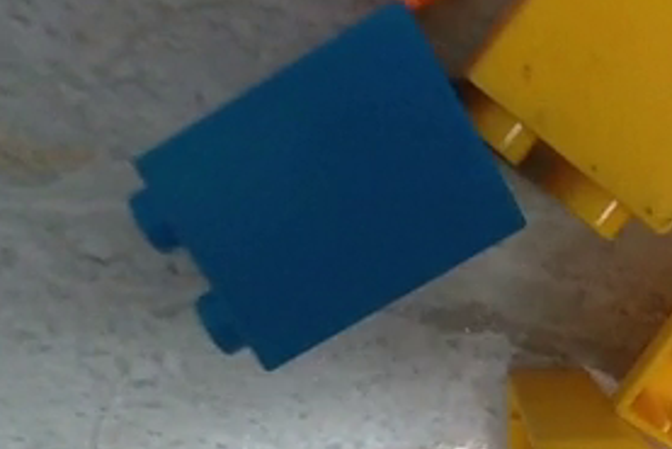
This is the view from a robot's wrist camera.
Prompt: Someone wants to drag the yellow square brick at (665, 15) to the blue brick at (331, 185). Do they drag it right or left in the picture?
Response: left

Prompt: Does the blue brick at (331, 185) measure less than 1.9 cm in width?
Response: nope

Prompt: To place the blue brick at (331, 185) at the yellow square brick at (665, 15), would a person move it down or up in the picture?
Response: up

